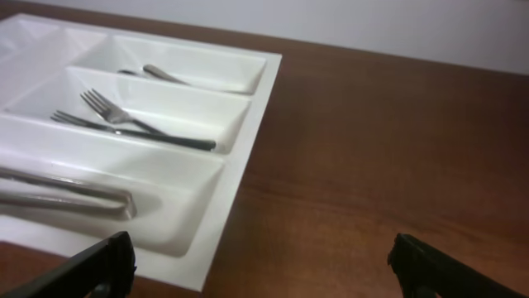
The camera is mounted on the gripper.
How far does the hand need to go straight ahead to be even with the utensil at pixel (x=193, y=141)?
Approximately 22.0 centimetres.
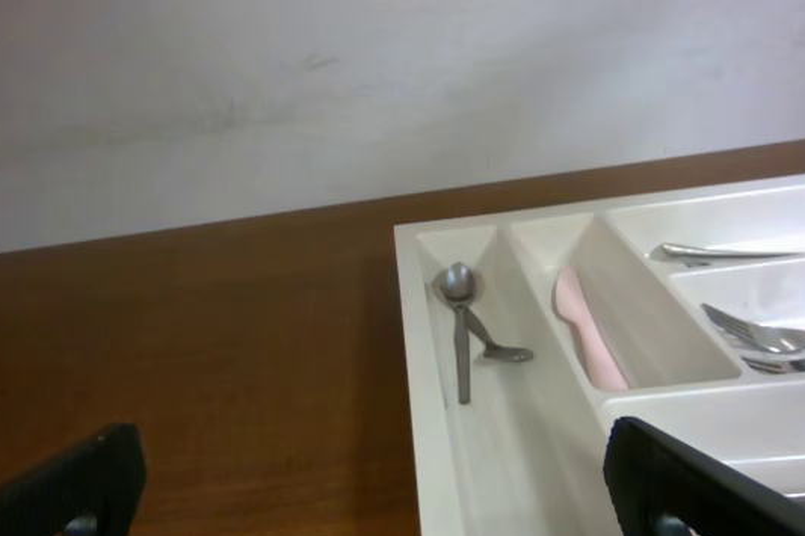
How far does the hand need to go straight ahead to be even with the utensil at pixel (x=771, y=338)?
Approximately 20.8 centimetres.
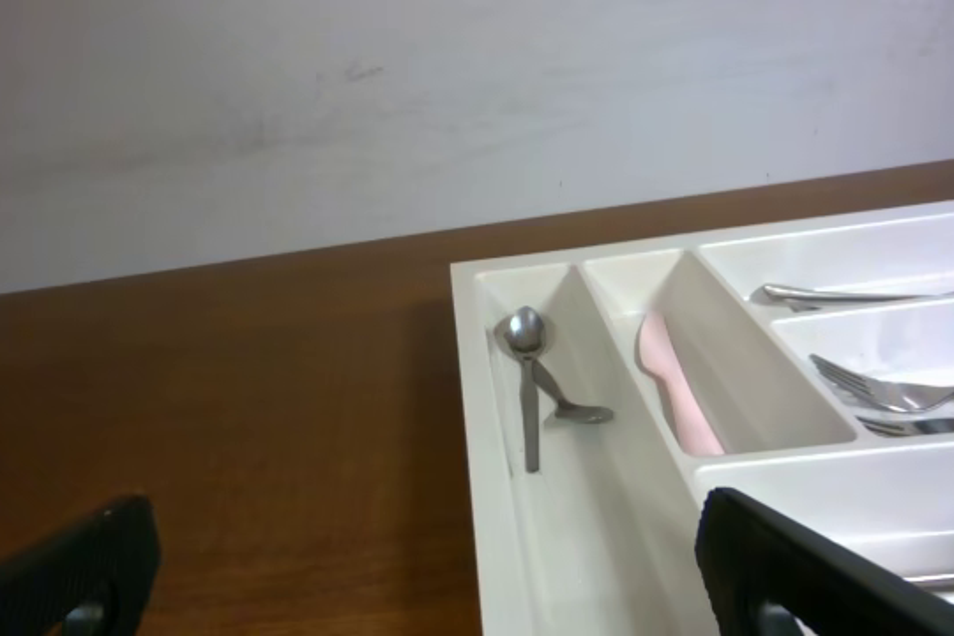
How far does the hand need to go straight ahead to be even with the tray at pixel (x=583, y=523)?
Approximately 14.5 centimetres.
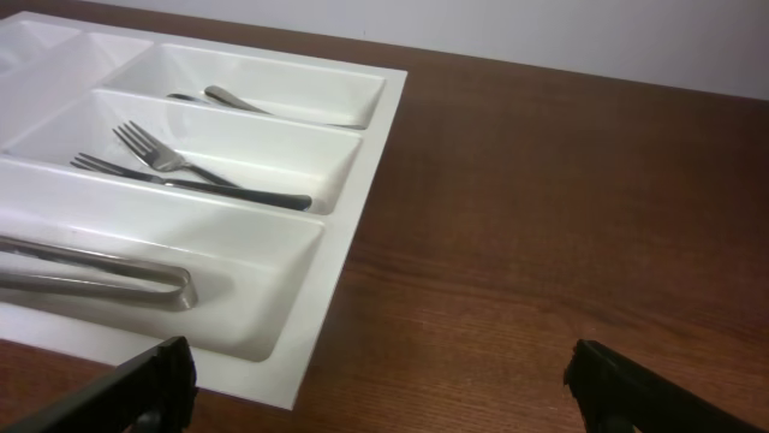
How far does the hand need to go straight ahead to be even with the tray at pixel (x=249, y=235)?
Approximately 15.8 centimetres.
